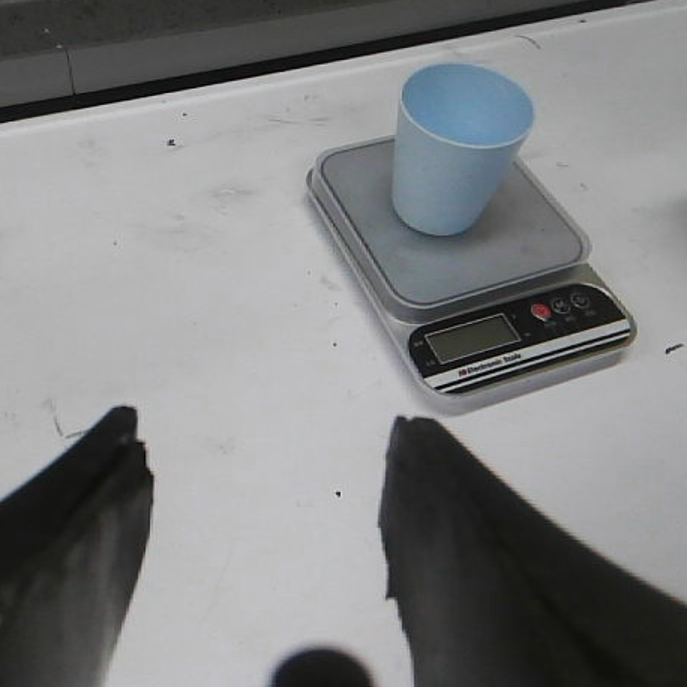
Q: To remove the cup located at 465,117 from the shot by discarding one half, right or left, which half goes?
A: right
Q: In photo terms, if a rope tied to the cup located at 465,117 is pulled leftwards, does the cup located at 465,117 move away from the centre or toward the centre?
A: toward the centre
